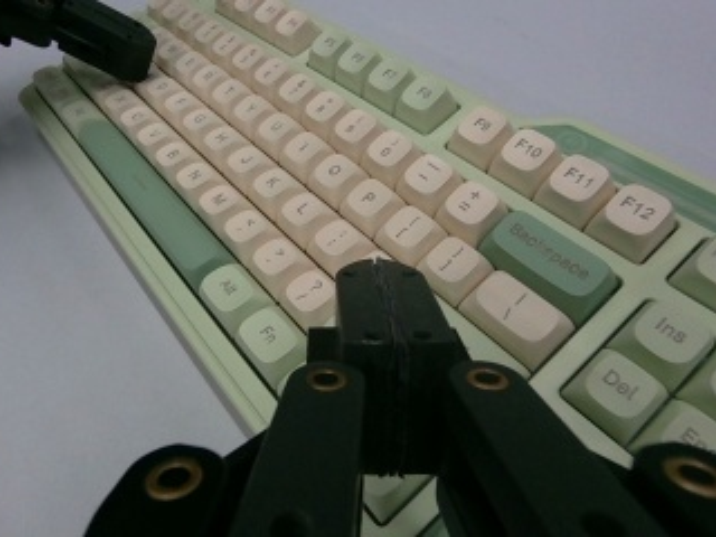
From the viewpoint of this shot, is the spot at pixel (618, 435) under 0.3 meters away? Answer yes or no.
yes
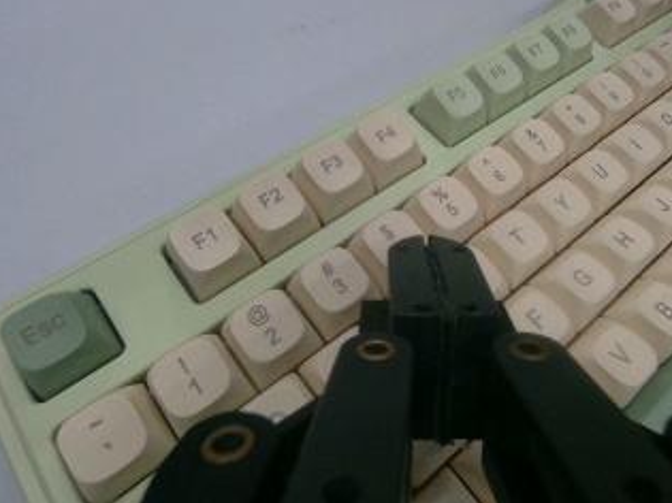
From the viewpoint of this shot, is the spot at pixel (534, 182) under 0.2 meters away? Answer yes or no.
yes
